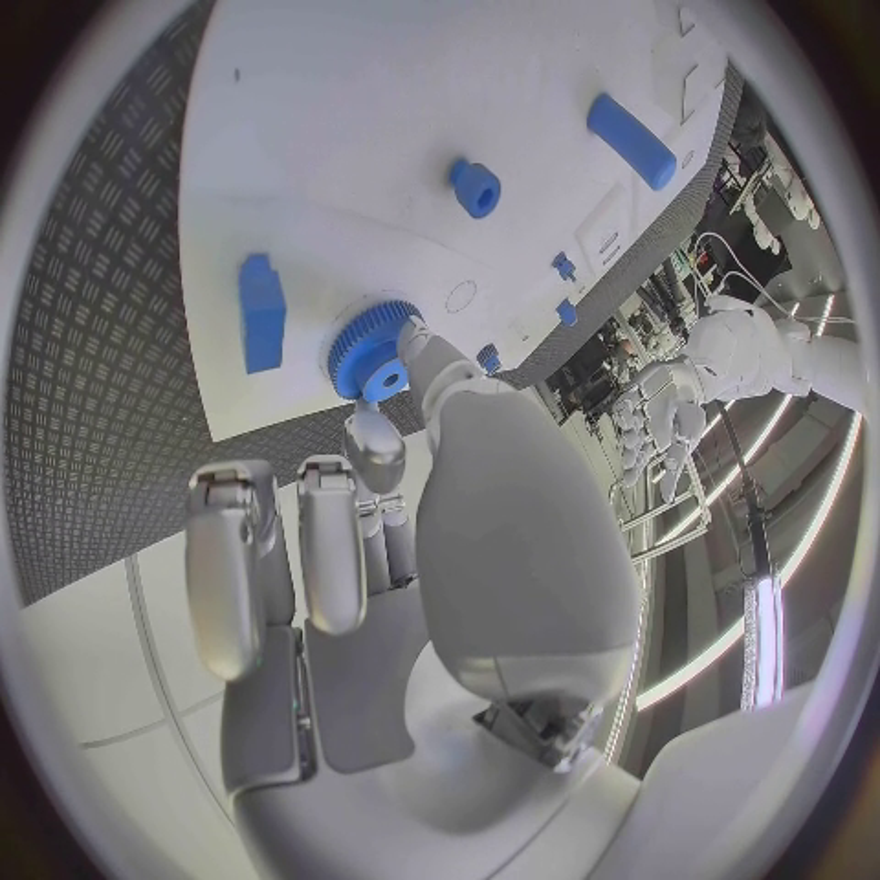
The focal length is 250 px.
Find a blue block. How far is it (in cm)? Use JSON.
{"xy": [263, 310], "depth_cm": 5.6}
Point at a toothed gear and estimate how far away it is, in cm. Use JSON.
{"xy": [373, 347], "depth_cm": 11.9}
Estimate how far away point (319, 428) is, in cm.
18.6
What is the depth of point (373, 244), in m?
0.087
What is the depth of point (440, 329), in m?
0.172
